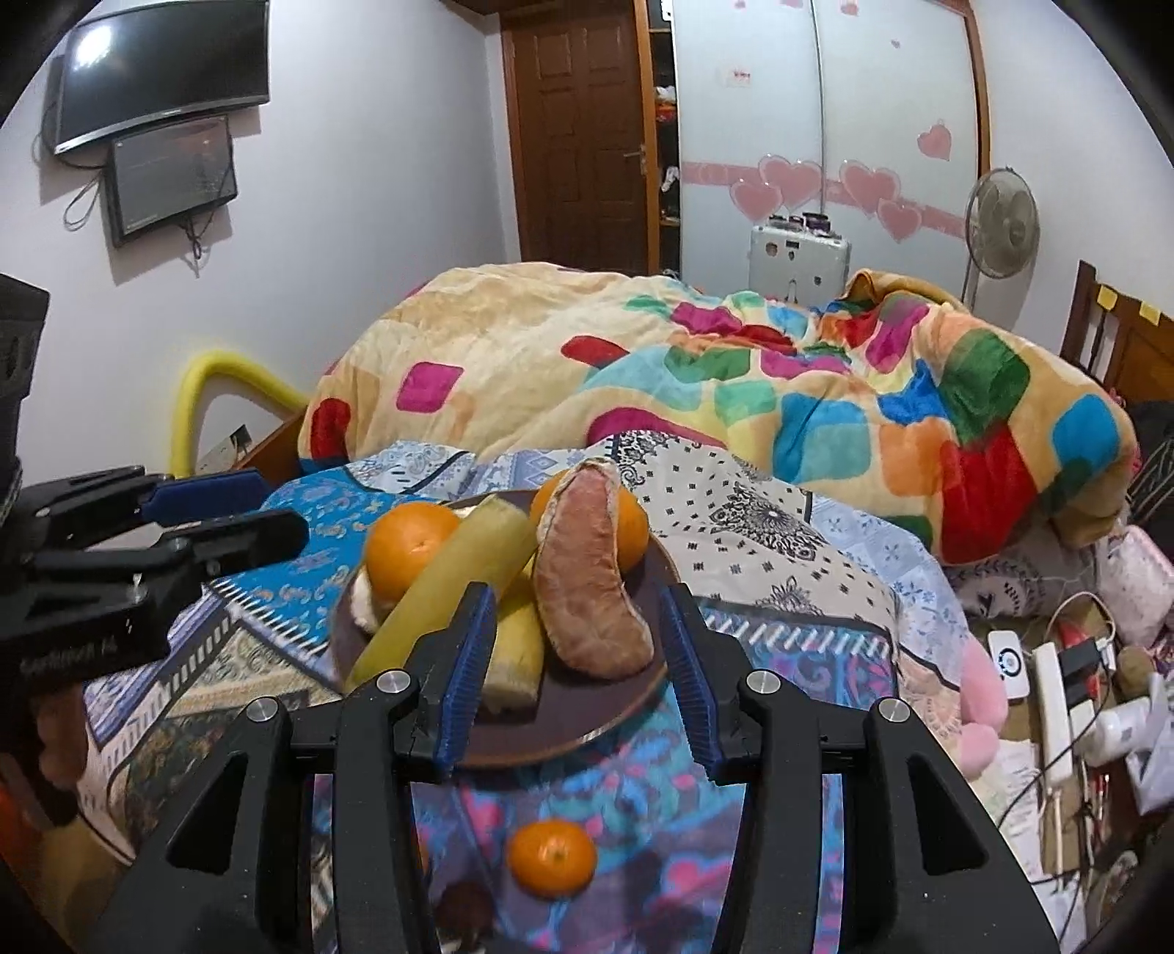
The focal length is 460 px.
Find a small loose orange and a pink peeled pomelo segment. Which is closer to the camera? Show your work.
Small loose orange: at (551, 856), depth: about 12.3 cm
Pink peeled pomelo segment: at (588, 580), depth: about 19.5 cm
Depths: 12.3 < 19.5
Answer: small loose orange
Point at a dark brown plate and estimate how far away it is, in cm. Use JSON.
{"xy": [573, 734], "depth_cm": 16.9}
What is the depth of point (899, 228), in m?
1.277
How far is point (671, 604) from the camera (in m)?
0.106
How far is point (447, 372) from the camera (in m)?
0.587
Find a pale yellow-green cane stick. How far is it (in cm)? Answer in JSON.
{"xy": [448, 588], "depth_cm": 17.9}
